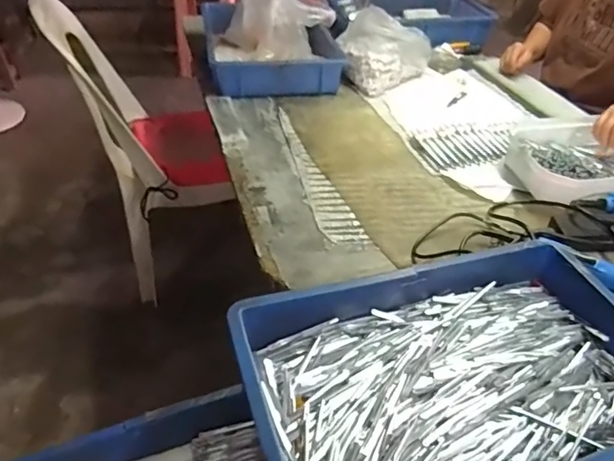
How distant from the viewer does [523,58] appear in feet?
4.150

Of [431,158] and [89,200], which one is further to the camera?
[89,200]

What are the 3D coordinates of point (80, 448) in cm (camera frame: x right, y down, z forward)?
(-26.6, 26.1, 58.9)

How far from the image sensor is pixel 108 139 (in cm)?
133.6

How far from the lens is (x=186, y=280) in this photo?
160.5 centimetres

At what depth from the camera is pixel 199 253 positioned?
1.681m

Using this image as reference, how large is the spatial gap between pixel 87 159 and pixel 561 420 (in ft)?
7.214

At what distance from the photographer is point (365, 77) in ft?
3.916

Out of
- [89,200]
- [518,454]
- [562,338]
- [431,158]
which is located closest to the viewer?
[518,454]

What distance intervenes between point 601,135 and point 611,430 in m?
0.622

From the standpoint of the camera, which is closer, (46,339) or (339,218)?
(339,218)

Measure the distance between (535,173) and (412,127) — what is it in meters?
0.296

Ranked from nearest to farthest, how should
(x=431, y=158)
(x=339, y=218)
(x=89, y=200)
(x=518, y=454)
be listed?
(x=518, y=454)
(x=339, y=218)
(x=431, y=158)
(x=89, y=200)

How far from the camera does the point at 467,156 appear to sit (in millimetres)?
948

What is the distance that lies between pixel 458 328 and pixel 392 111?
26.67 inches

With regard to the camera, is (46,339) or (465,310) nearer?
(465,310)

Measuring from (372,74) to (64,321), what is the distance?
1.123m

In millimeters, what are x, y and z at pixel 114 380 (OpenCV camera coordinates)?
(-504, 406, 1336)

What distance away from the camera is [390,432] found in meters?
0.443

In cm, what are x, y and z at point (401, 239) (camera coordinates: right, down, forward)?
(14.8, 1.6, 73.7)

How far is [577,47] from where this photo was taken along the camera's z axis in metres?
1.261

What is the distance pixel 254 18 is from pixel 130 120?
0.471 meters

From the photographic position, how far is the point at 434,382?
0.484 metres
